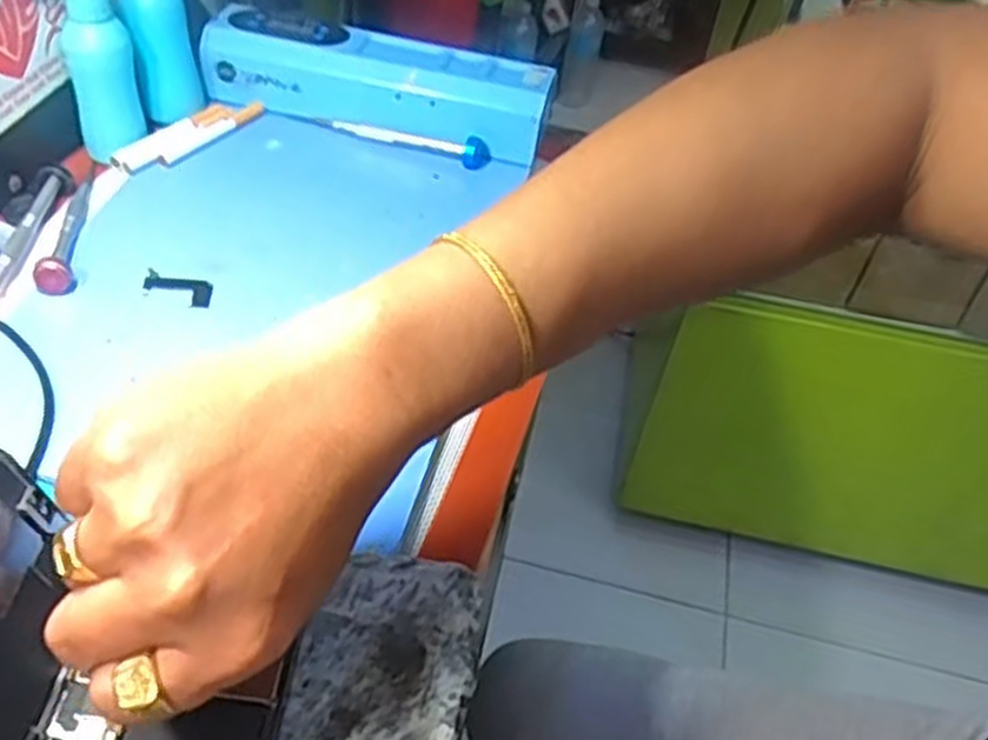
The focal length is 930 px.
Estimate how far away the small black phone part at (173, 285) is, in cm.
45.5
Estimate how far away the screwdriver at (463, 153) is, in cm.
55.4
